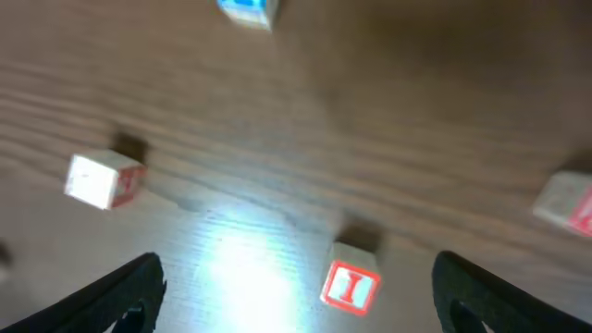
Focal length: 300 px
[request] Check: the white block at [564, 202] lies to the left of the end effector?
[reply] no
[request] gripper pushed 5 inches where it points... still short of the white block at [564, 202]?
[reply] no
